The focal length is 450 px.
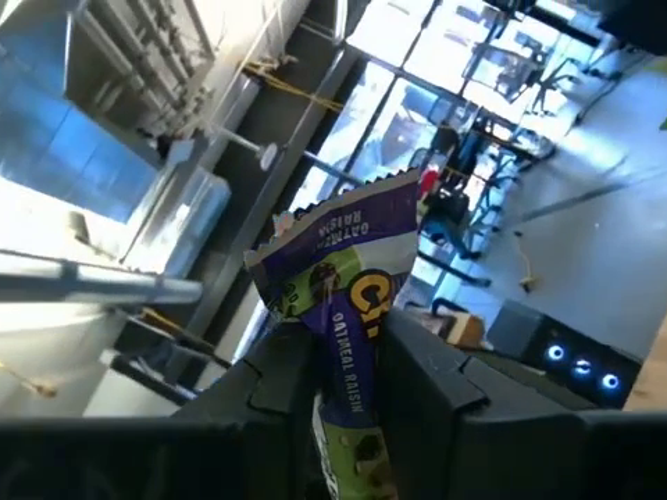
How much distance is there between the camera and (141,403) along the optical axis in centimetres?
441.4

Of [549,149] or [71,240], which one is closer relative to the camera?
[71,240]

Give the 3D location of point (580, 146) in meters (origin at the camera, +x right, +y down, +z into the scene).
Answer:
(1.956, -0.824, 3.683)

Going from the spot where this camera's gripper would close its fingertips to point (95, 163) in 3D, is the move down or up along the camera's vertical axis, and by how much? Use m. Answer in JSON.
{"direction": "up", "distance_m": 0.466}

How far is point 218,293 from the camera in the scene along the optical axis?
4.92m

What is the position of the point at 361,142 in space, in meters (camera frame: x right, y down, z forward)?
(0.297, -1.154, 4.865)

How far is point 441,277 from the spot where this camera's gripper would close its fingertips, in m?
4.59

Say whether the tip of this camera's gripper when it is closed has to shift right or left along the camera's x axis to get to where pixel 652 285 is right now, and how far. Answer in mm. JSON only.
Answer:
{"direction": "right", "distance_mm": 1420}

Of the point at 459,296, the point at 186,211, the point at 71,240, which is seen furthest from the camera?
the point at 459,296

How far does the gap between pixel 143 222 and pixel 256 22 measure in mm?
2076

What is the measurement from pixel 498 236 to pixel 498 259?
1.274ft

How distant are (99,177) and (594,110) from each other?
12.357 ft

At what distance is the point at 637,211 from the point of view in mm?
2503

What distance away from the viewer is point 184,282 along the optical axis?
4.22 meters

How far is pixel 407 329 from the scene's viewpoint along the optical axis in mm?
88

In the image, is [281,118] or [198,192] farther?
[281,118]

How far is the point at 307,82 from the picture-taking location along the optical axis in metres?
4.83

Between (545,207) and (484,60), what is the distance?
179.3 cm

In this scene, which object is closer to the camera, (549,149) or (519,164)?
(549,149)

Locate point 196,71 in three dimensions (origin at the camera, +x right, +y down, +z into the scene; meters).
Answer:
(-1.072, -1.396, 3.457)

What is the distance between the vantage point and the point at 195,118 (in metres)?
3.52

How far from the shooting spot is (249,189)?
4.93 m

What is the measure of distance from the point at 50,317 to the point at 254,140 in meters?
2.66

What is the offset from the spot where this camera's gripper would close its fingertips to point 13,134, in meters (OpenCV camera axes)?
(-1.224, -0.460, 1.526)

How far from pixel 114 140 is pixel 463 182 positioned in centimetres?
338.1

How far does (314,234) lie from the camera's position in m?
0.09

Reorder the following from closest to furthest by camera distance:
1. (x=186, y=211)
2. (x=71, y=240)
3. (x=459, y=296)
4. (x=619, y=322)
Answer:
(x=619, y=322) < (x=71, y=240) < (x=186, y=211) < (x=459, y=296)
